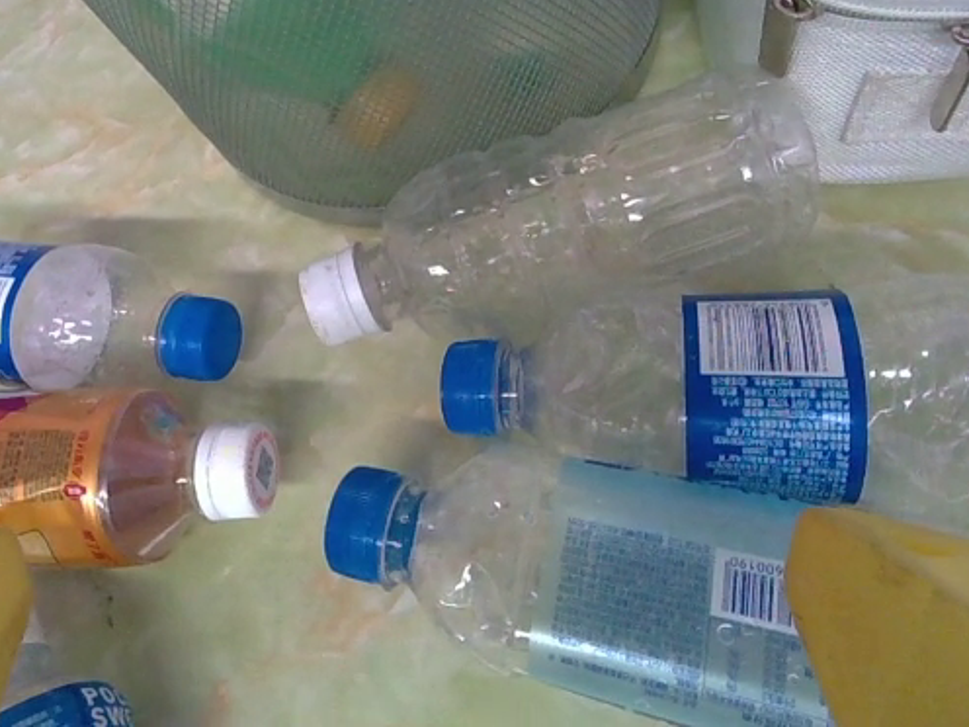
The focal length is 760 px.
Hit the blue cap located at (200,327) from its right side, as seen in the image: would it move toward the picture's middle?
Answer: no
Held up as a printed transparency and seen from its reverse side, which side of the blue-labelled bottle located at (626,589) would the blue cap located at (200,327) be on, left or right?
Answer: right
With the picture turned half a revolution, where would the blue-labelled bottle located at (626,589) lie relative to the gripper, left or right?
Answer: left
